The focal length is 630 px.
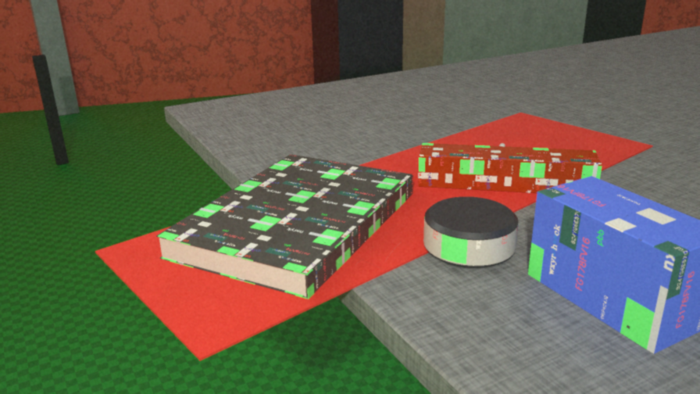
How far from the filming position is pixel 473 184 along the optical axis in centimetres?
70.9

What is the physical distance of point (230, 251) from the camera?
543 mm

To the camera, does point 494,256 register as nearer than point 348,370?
Yes

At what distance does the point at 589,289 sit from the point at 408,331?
0.474ft

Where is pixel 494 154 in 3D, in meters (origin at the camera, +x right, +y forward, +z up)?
(0.163, 0.704, 0.048)

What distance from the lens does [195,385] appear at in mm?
1369

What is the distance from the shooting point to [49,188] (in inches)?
94.20

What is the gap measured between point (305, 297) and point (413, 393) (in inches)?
35.40

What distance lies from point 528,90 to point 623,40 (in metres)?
0.562

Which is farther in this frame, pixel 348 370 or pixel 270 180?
pixel 348 370

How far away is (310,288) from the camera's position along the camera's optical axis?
0.516 meters

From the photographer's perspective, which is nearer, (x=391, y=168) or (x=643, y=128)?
(x=391, y=168)

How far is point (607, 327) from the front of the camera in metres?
0.476

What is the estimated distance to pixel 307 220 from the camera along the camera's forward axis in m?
0.594

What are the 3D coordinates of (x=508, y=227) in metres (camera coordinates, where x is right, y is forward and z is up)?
(0.140, 0.551, -0.027)

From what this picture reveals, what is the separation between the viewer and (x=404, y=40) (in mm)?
2720

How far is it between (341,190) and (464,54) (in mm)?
2034
